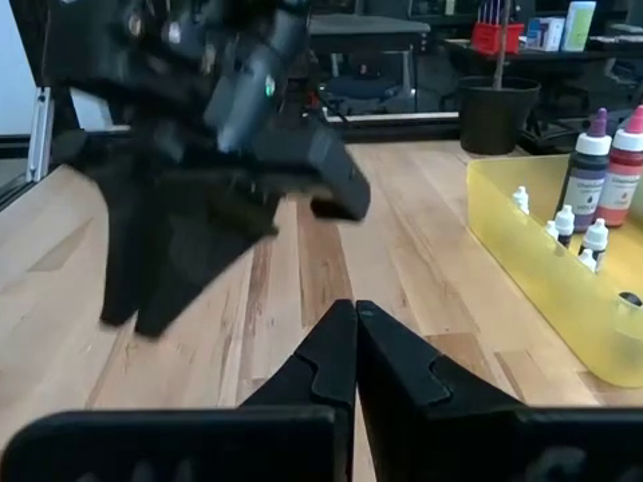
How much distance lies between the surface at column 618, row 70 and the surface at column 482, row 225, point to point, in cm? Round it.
354
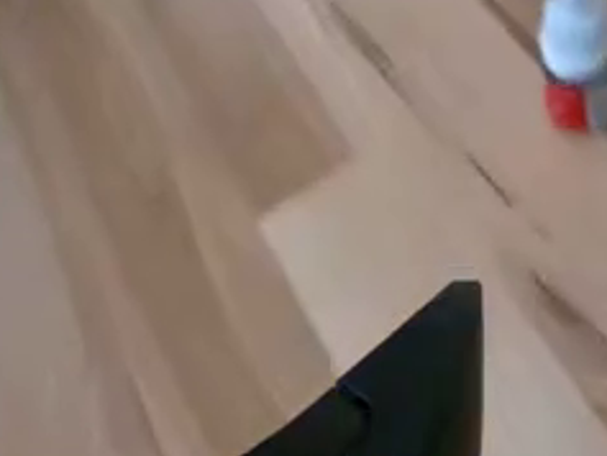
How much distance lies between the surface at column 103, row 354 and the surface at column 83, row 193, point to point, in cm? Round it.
5
